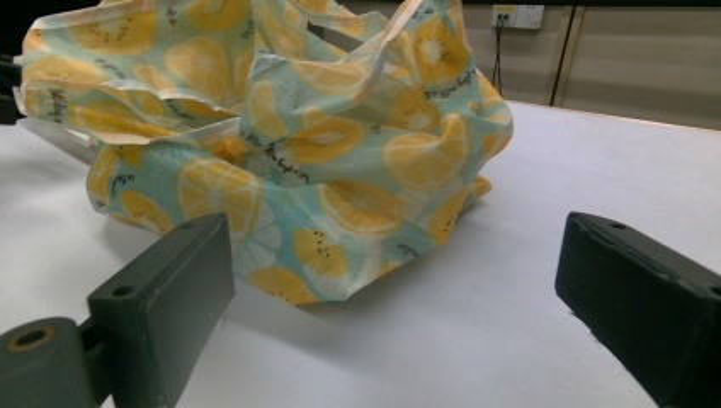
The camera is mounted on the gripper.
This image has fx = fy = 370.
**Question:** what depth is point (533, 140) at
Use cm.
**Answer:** 37.3

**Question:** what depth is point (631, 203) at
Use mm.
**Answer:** 276

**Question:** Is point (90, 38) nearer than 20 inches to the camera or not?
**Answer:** Yes.

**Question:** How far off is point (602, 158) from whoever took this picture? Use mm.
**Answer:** 332

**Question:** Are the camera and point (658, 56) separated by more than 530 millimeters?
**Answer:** Yes.

